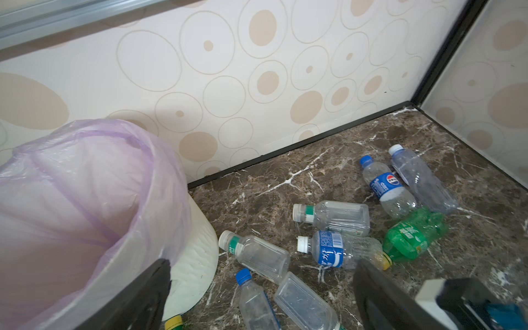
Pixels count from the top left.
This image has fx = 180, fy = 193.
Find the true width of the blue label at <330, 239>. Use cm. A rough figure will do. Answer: 5 centimeters.
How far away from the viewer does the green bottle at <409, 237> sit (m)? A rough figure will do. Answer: 0.36 meters.
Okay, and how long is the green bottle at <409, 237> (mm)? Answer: 147 millimeters.
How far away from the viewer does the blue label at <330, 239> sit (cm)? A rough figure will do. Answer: 37 centimeters.
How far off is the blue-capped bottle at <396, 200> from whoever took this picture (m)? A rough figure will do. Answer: 0.41 meters.
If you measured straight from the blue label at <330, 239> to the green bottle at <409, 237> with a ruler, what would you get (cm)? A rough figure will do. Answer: 15 centimeters.
